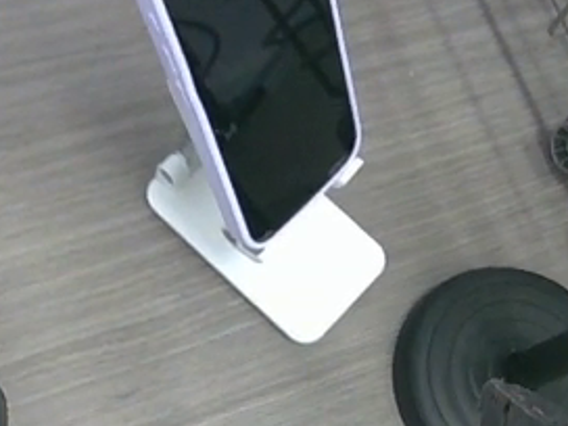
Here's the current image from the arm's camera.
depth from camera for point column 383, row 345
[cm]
39.4 cm
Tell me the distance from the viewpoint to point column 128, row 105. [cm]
41.7 cm
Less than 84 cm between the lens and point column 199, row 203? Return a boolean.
true
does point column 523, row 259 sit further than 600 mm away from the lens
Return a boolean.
false
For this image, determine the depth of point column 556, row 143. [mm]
446 mm
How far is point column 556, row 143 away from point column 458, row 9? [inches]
3.8 in
